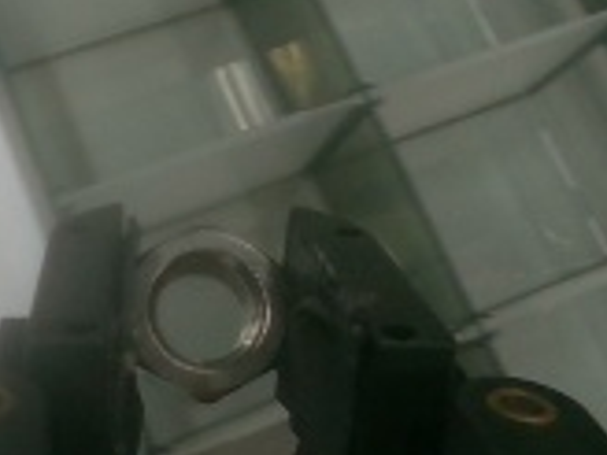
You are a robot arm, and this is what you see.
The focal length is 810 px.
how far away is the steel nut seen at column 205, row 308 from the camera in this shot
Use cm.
Approximately 9.4cm.

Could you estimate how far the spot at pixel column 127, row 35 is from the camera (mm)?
Somewhere near 194mm.

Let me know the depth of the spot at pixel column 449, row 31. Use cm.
Estimated at 21.9cm.

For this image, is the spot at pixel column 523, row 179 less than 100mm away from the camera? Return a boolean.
False

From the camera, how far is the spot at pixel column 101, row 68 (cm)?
That's 19.0cm.

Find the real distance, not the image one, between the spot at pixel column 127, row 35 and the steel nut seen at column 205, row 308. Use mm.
I'd say 119mm.

